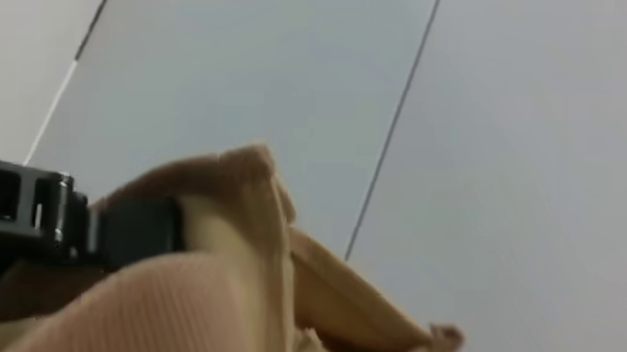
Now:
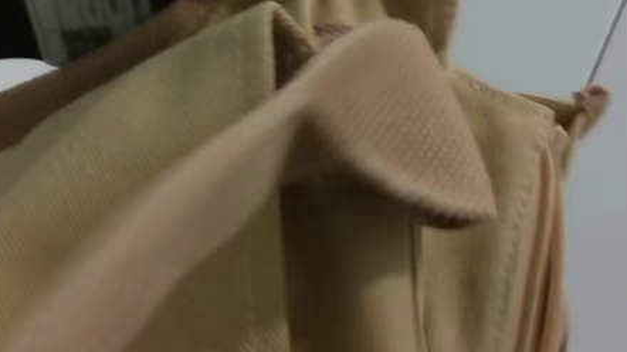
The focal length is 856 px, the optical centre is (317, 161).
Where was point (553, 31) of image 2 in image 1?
[334, 158]
